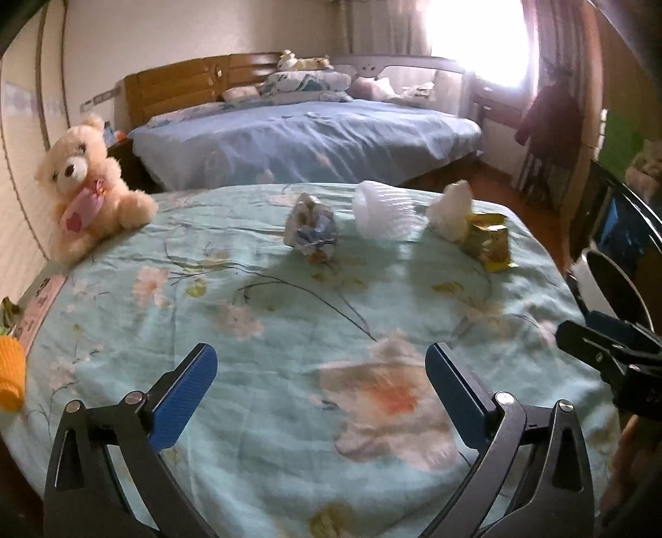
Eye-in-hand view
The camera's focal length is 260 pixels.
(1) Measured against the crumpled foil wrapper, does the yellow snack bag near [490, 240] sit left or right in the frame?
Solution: right
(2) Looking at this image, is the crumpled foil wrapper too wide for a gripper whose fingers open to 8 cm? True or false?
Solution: False
